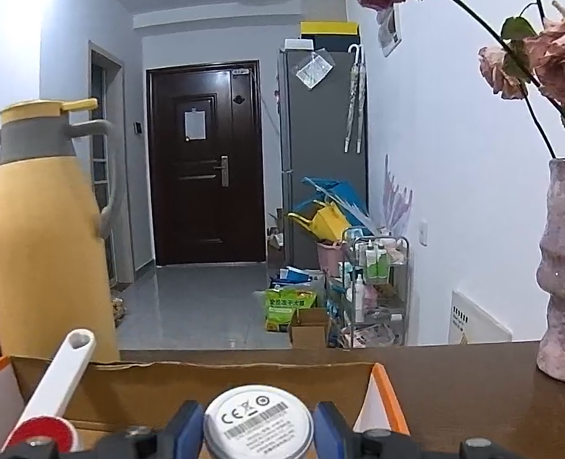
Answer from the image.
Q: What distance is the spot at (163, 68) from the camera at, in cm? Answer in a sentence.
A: The spot at (163, 68) has a depth from the camera of 456.9 centimeters.
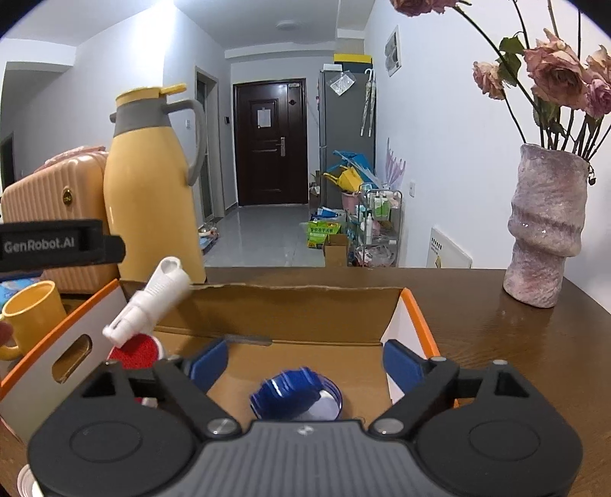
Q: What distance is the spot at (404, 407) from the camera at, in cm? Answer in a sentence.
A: The spot at (404, 407) has a depth from the camera of 6.4 centimeters.
